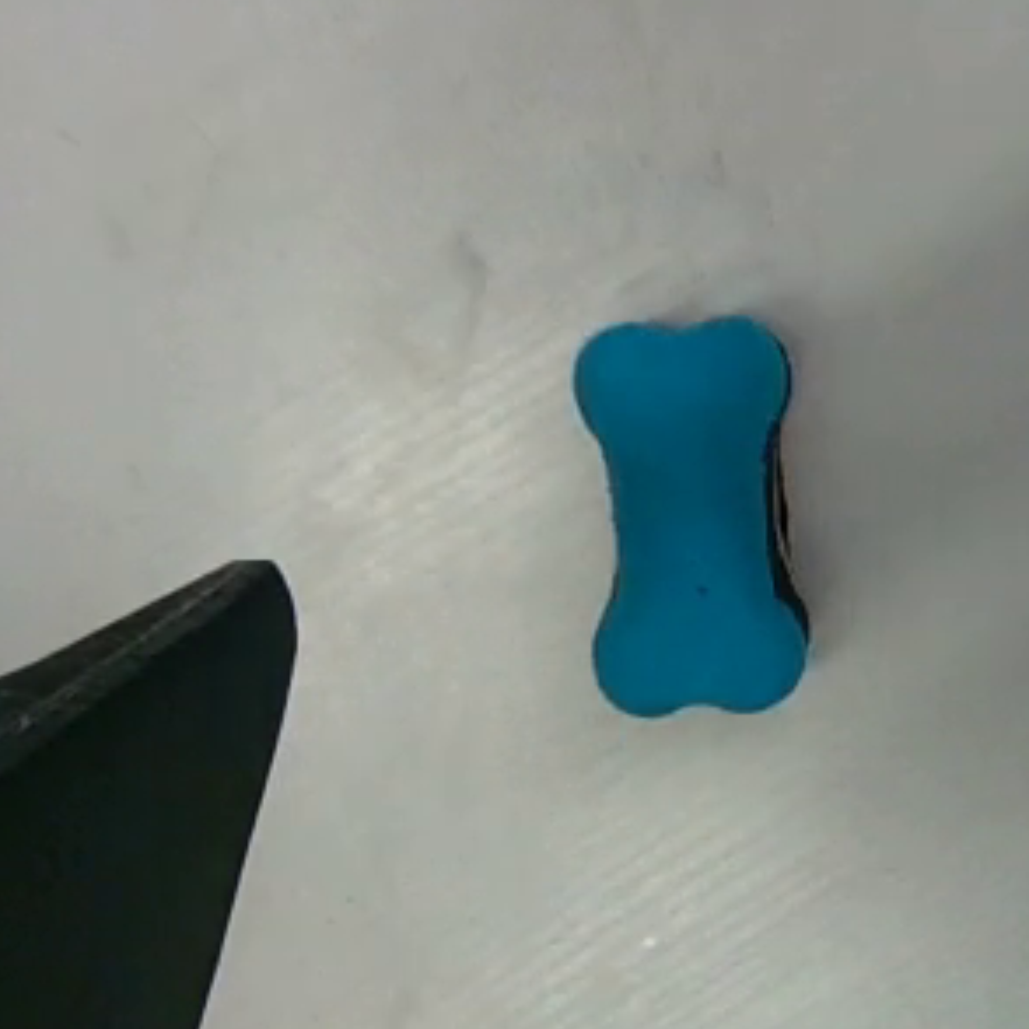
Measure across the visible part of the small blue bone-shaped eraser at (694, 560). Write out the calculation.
Real span ≈ 6.6 cm
Endpoints: (678, 327), (704, 701)
Span in pixels = √((704 − 678)² + (701 − 327)²) = 375 px
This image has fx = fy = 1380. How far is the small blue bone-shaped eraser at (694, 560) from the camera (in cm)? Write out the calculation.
Depth = focal length × real span ÷ span in pixels = 1380 × 6.6 ÷ 375 = 24.3 cm
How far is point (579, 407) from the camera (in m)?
0.24
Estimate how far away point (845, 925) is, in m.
0.27
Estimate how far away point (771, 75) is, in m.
0.26
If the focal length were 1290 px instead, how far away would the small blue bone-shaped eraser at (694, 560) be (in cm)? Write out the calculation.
Depth = focal length × real span ÷ span in pixels = 1290 × 6.6 ÷ 375 = 22.7 cm
